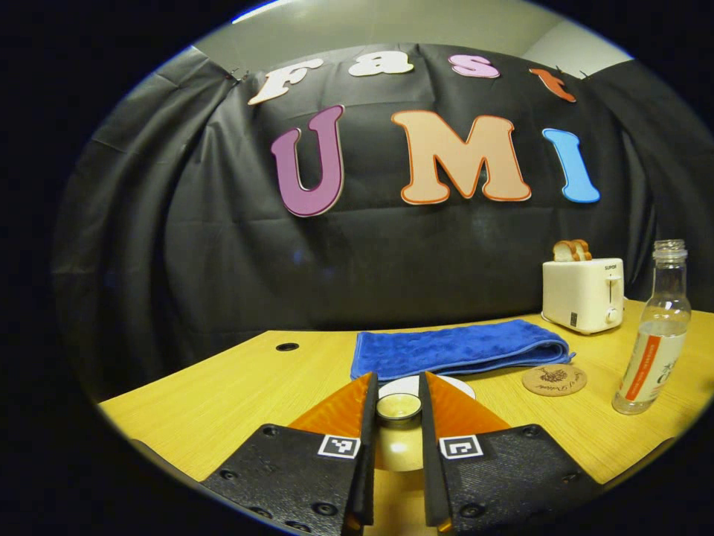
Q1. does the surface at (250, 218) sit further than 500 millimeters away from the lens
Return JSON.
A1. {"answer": true}

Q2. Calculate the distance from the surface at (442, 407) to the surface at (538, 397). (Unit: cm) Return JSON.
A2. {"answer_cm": 18.9}

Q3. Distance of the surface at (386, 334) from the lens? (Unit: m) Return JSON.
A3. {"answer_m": 0.419}

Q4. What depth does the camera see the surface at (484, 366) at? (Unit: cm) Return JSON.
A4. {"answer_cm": 24.9}

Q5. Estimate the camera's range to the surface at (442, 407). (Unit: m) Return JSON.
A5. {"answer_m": 0.095}

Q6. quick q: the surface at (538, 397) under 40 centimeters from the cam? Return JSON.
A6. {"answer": true}

